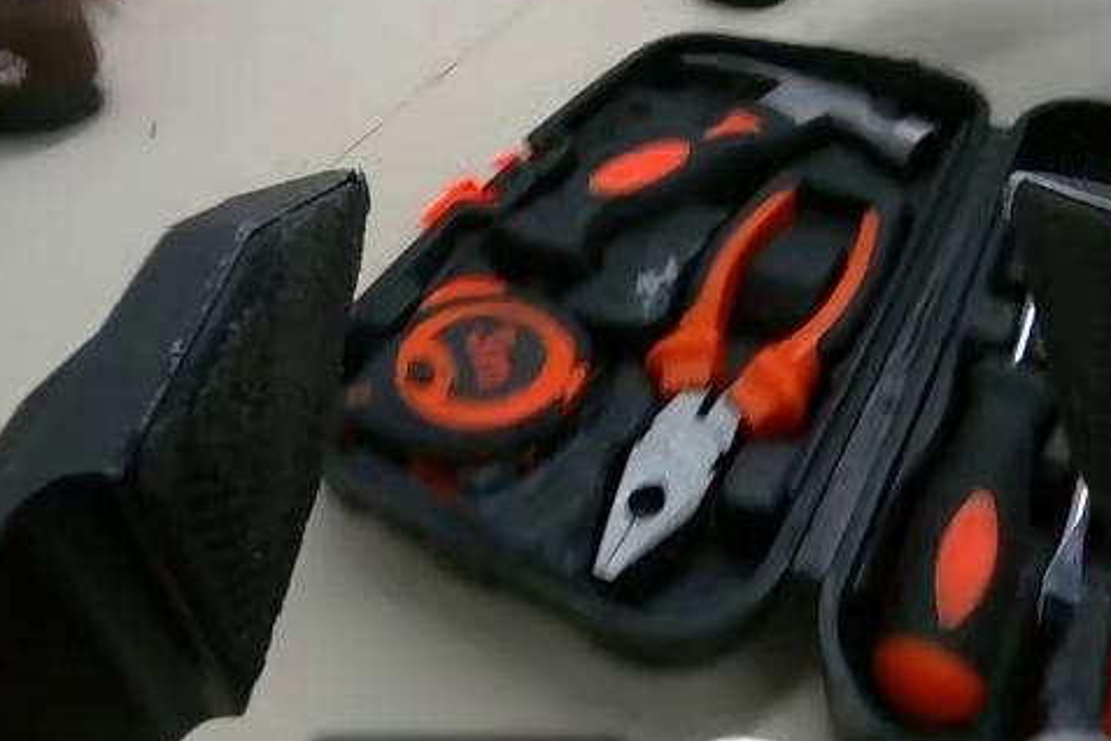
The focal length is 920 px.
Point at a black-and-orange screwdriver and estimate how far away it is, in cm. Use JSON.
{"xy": [951, 616], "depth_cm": 18.4}
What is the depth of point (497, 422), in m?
0.23
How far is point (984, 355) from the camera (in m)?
0.23
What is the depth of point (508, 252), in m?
0.28
